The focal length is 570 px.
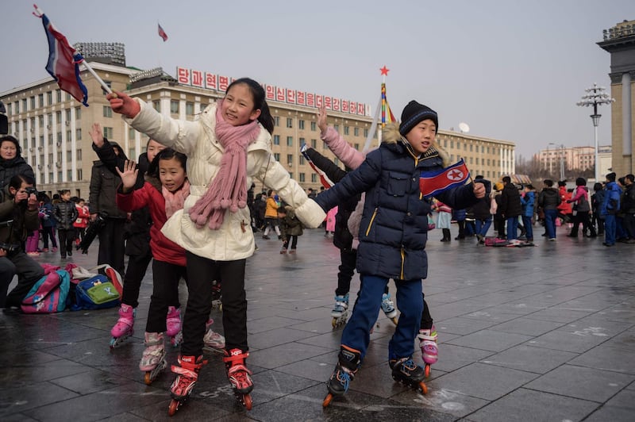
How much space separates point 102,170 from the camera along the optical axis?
23.7ft

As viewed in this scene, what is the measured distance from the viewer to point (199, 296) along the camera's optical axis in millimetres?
3535

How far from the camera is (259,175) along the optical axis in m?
3.87

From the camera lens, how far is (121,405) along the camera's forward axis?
333 centimetres

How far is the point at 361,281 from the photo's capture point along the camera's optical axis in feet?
12.9

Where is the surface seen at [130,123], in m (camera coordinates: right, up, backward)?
(-1.07, 0.50, -3.29)

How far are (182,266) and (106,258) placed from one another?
11.0 feet

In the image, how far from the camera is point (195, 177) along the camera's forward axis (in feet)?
12.0

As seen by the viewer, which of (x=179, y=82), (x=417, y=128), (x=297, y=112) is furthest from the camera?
(x=297, y=112)

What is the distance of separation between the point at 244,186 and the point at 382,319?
285 cm

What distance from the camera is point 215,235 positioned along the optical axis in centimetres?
356

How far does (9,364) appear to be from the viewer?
4.22 m

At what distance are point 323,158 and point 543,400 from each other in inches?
107

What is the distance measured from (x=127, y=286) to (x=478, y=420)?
3252mm

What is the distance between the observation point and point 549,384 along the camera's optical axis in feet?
11.9

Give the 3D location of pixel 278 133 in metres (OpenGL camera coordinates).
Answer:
(-5.09, 10.02, -74.38)

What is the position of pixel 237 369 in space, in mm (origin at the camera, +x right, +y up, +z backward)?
(-476, -945, -3430)

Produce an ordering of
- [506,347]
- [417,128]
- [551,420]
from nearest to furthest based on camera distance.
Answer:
[551,420]
[417,128]
[506,347]

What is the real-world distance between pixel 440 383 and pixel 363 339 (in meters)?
0.61

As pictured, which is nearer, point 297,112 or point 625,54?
point 625,54

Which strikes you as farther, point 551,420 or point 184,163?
point 184,163

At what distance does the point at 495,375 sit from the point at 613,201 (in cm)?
1346

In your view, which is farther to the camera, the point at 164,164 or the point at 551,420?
the point at 164,164
